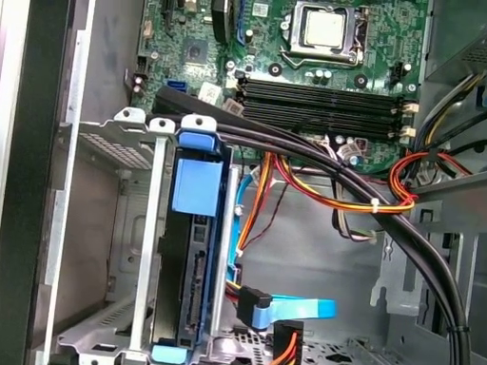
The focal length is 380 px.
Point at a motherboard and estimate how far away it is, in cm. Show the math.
Position in the image: (322, 70)
Opposite edges: (138, 54), (418, 89)
Size in the image = √((418 − 138)² + (89 − 54)²) = 282 px
True size ≈ 24.5 cm
Distance = focal length × true size / size in the image = 380 × 24.5 / 282 = 33.0 cm
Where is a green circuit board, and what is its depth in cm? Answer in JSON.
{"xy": [179, 49], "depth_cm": 32.7}
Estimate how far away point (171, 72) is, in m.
0.327
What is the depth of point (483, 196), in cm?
22.4
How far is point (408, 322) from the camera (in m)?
0.294
